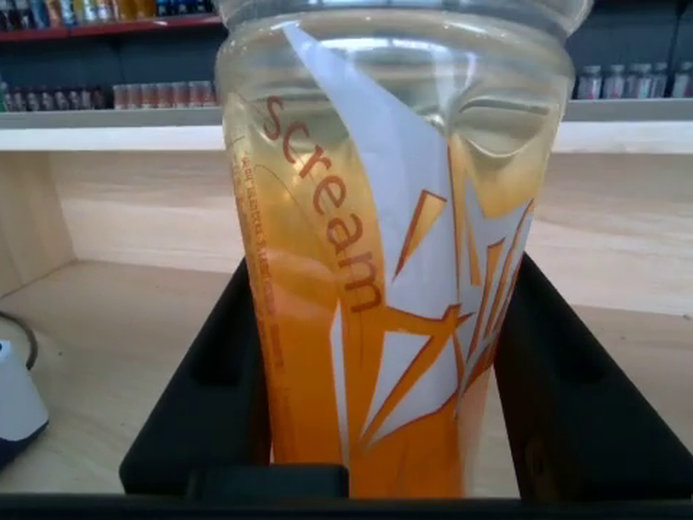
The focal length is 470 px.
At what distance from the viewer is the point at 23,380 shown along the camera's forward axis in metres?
0.28

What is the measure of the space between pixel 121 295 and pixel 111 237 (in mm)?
96

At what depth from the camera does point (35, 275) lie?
51.6 centimetres

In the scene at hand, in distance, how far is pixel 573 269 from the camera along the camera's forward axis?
39.1 cm

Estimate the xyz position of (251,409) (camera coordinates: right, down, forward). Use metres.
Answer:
(-0.016, 0.024, 0.077)

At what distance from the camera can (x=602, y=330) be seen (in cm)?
36.4

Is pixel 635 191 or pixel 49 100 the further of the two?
pixel 49 100

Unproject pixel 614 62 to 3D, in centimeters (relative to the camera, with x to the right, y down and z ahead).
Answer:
(92.2, -68.0, 162.9)

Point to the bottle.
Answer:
[393,275]

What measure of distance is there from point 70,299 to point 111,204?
0.11 metres

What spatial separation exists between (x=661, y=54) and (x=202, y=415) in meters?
1.99

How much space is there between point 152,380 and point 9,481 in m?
0.10

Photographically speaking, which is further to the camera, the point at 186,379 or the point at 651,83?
the point at 651,83

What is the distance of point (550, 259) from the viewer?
397mm

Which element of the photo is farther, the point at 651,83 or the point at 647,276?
the point at 651,83

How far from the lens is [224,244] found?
47.7 centimetres

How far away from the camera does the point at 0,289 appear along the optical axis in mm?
482

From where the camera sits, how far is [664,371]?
31.3cm
